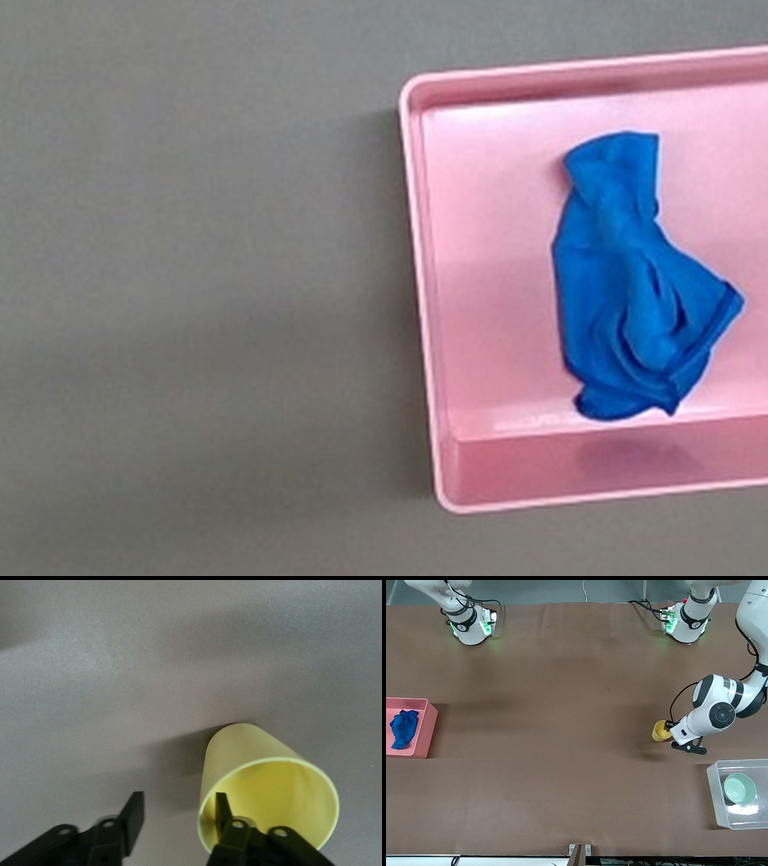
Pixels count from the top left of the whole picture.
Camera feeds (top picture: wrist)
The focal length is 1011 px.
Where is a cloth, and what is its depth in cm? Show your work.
Position in the image: (633, 282)
Edge pixels: (628, 130), (663, 410)
Size in pixels = √((663 - 628)² + (410 - 130)²) = 282 px
True size ≈ 17.1 cm
Distance from the camera = focal length · true size / size in pixels = 1011 · 17.1 / 282 = 61.3 cm
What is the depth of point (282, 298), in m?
0.64
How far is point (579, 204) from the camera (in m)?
0.60
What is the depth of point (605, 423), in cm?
65.1
